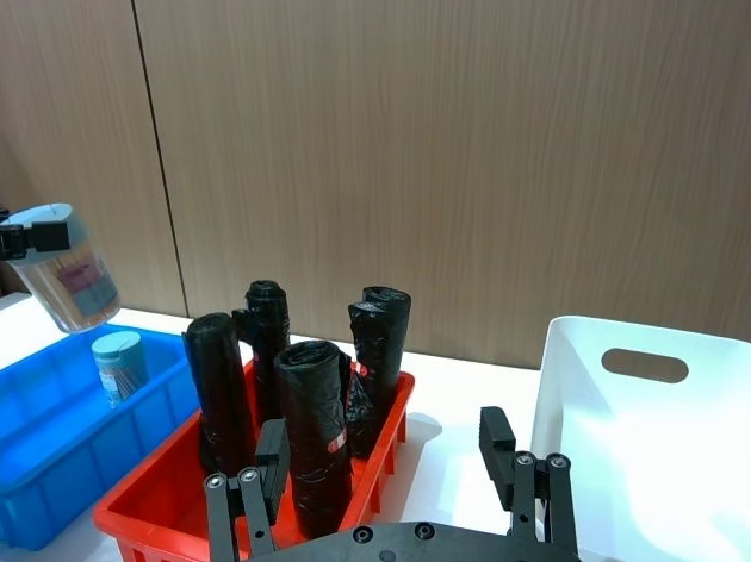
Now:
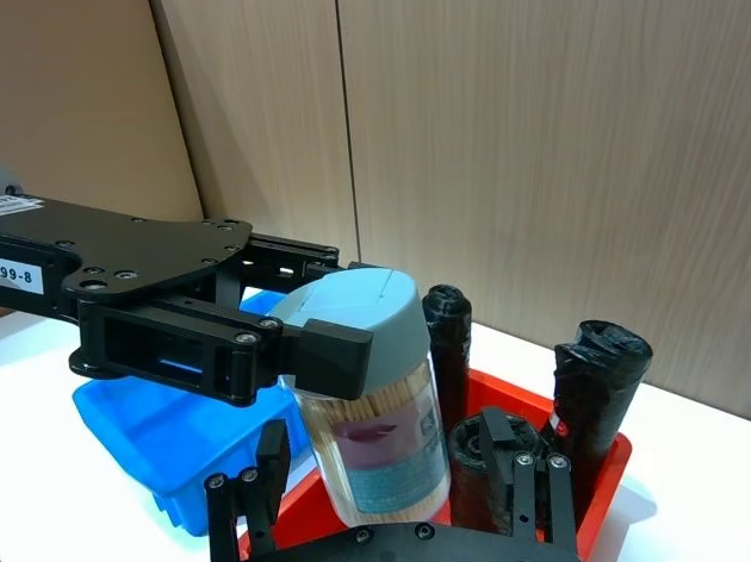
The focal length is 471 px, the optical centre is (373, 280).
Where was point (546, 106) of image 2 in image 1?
[328, 149]
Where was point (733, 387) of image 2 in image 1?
[483, 342]
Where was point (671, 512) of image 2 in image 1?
[451, 429]
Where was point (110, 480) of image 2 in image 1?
out of view
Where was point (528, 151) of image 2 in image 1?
[319, 184]
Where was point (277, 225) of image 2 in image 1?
hidden
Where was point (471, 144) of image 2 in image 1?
[275, 182]
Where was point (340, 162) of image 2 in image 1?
[158, 206]
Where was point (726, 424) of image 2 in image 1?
[483, 370]
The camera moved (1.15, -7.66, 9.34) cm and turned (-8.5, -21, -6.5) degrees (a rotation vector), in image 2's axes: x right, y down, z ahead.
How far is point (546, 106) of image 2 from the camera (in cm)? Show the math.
Match in image 1: (328, 149)
Lens distortion: small
Without the rotation = (328, 149) rotated by (8.5, 21, 6.5) degrees = (528, 68)
Parallax in y = 68 − 106 = -38 px
Pixels from centre = 68 − 280 = -212 px
Depth = (focal length × move down − pixels from centre × move ahead) ÷ parallax = (471 × (-7.66) − (-212) × 9.34) ÷ (-38) = (-3607.86 − (-1980.08)) ÷ (-38) = -1627.78 ÷ (-38) = 42.8 cm
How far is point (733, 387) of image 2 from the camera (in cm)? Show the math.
Match in image 1: (483, 342)
Lens distortion: small
Without the rotation = (483, 342) rotated by (8.5, 21, 6.5) degrees = (684, 301)
Parallax in y = 301 − 387 = -86 px
Pixels from centre = 301 − 280 = 21 px
Depth = (focal length × move down − pixels from centre × move ahead) ÷ parallax = (471 × (-7.66) − 21 × 9.34) ÷ (-86) = (-3607.86 − 196.14) ÷ (-86) = -3804 ÷ (-86) = 44.2 cm
